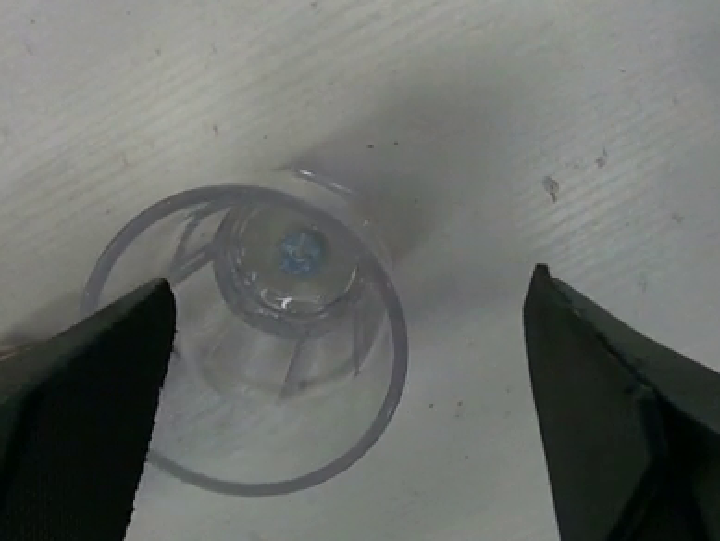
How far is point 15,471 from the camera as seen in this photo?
8.6cm

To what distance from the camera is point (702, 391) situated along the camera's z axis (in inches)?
3.59

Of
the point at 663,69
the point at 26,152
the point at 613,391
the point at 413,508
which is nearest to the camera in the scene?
the point at 613,391

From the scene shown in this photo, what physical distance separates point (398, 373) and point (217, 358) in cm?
5.4

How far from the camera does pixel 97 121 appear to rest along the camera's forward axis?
202 millimetres

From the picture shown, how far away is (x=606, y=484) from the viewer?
0.335 feet

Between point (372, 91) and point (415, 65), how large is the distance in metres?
0.013

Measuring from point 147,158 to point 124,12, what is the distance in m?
0.040

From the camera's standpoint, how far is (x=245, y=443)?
227 mm

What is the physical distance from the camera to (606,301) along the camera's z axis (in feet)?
0.664

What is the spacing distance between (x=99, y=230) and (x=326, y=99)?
0.253ft

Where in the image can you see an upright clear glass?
(276, 362)

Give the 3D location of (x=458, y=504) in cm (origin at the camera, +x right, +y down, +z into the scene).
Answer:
(3.0, 7.1, 22.6)

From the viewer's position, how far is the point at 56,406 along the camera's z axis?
9.7 cm

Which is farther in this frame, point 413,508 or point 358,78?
point 413,508

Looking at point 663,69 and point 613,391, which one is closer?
point 613,391

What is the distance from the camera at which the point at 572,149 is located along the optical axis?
0.191 metres

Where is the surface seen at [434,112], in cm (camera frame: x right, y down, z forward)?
(2.0, -4.3, 19.2)
